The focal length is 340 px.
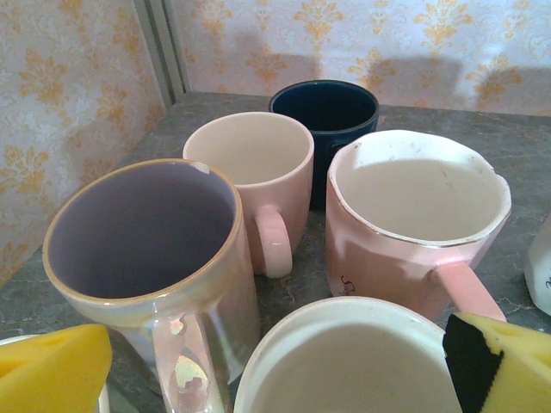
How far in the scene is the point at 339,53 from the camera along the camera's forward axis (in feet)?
1.424

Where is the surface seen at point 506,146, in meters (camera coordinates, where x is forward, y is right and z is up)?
(0.362, 0.254, 0.066)

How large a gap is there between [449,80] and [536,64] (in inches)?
3.44

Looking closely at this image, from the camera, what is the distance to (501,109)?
0.421m

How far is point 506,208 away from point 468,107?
1.143 ft

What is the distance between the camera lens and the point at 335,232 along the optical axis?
0.557 feet

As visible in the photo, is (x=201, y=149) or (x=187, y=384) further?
(x=201, y=149)

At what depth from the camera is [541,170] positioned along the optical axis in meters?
0.331

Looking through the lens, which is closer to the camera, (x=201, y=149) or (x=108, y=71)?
(x=201, y=149)

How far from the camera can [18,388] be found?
0.063m

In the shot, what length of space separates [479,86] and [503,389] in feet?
1.444

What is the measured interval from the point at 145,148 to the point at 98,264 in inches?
10.79

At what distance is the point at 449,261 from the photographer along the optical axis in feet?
0.458

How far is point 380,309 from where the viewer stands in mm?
124

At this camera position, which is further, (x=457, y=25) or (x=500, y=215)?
(x=457, y=25)

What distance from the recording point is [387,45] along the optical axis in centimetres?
41.1

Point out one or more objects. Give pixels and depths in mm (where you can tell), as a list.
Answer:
- beige mug (250, 159): 235 mm
- navy mug (325, 107): 306 mm
- white mug (344, 361)
- pink mug (417, 198): 190 mm
- lilac-lined mug (141, 232)

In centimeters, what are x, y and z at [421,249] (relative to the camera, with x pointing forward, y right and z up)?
(13.7, 6.1, -1.7)
